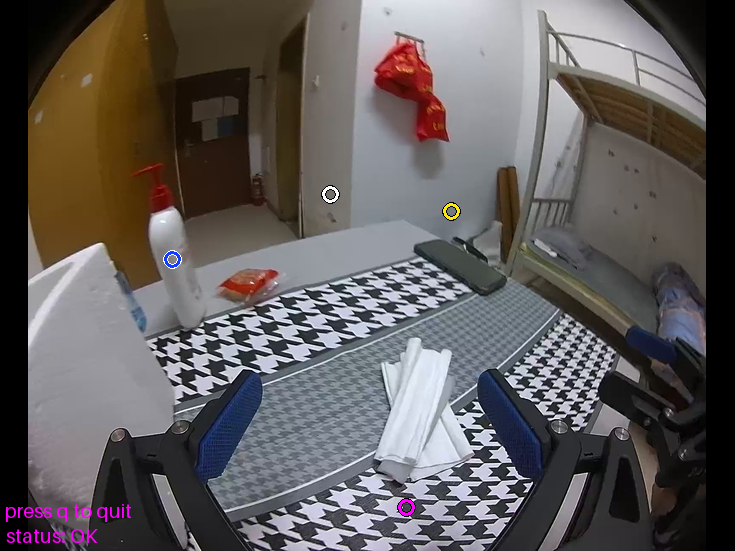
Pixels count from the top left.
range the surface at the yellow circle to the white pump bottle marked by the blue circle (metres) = 1.8
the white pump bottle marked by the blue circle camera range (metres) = 0.2
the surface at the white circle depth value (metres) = 1.5
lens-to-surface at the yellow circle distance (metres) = 1.7
